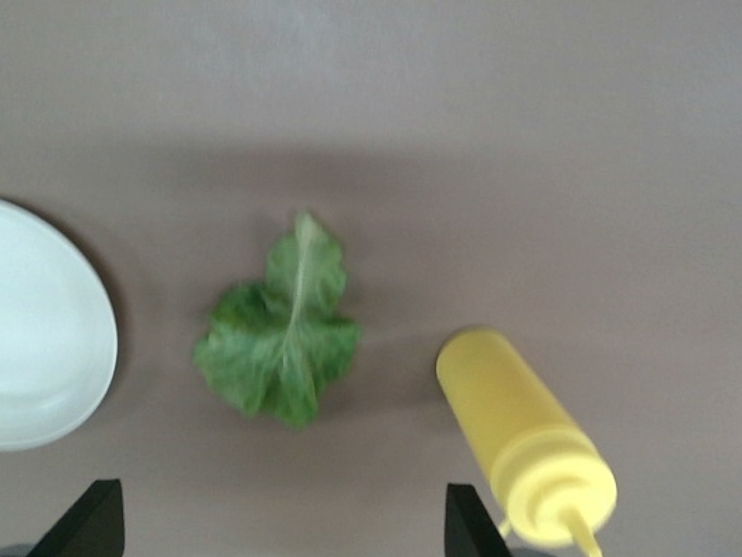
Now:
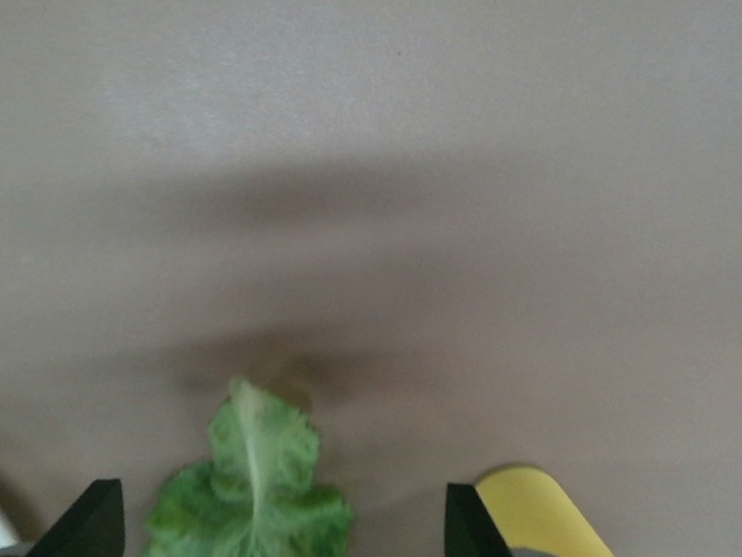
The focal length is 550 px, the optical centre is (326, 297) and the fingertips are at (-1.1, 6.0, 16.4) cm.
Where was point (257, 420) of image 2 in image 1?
[310, 247]
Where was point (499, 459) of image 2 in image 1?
[473, 321]
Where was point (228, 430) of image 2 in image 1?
[283, 256]
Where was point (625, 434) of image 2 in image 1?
[568, 320]
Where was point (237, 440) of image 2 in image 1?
[289, 263]
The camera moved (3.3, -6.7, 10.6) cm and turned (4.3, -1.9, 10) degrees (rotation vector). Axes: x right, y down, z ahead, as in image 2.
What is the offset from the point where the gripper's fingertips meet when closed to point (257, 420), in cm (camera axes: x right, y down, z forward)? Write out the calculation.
Same point in image 1: (310, 247)
Lens distortion: small
Corrected for the turn = (310, 247) rotated by (-4.3, 1.9, -10) degrees = (323, 290)
Shift in y = 290 - 420 = -130 px
Pixels from centre = 290 - 297 = -7 px
Depth = (focal length * move down - pixels from centre * move ahead) / shift = (550 * (-6.7) - (-7) * 10.6) / (-130) = (-3685 - (-74.2)) / (-130) = -3610.8 / (-130) = 27.8 cm
Right of the camera = (x - centre x) * depth / focal length = (257 - 326) * 27.8 / 550 = -3.5 cm
Down from the camera = (y - centre y) * depth / focal length = (420 - 297) * 27.8 / 550 = 6.2 cm
Offset = (right, down, depth) - fingertips = (-3.5, 6.2, 27.8) - (-1.1, 6.0, 16.4) = (-2.4, 0.2, 11.4) cm
Between the fingers? no
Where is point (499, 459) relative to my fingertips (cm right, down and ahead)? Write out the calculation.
Same point in image 1: (473, 321)
Lens distortion: small
Corrected for the turn = (473, 321) rotated by (-4.3, 1.9, -10) degrees = (499, 335)
Shift in y = 335 - 459 = -124 px
Pixels from centre = 335 - 297 = 38 px
Depth = (focal length * move down - pixels from centre * move ahead) / shift = (550 * (-6.7) - 38 * 10.6) / (-124) = (-3685 - 402.8) / (-124) = -4087.8 / (-124) = 33.0 cm
Right of the camera = (x - centre x) * depth / focal length = (499 - 326) * 33.0 / 550 = 10.4 cm
Down from the camera = (y - centre y) * depth / focal length = (459 - 297) * 33.0 / 550 = 9.7 cm
Offset = (right, down, depth) - fingertips = (10.4, 9.7, 33.0) - (-1.1, 6.0, 16.4) = (11.5, 3.7, 16.6) cm
Between the fingers? no
